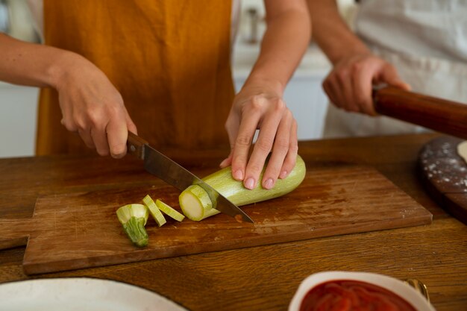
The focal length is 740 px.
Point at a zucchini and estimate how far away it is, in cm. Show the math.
Location: (235, 191)
Edge pixels: (180, 203), (303, 176)
Apparent size = sqrt((303 - 180)^2 + (203 - 176)^2) = 126 px
Actual size: about 16.8 cm
Depth = focal length * actual size / apparent size = 740 * 16.8 / 126 = 98.7 cm
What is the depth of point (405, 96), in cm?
114.6
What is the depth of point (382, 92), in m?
1.21
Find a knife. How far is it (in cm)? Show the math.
Location: (177, 174)
Edge pixels: (127, 142), (252, 222)
Apparent size = sqrt((252 - 127)^2 + (222 - 142)^2) = 148 px
Actual size: about 19.7 cm
Depth = focal length * actual size / apparent size = 740 * 19.7 / 148 = 98.5 cm
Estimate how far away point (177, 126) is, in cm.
125.7
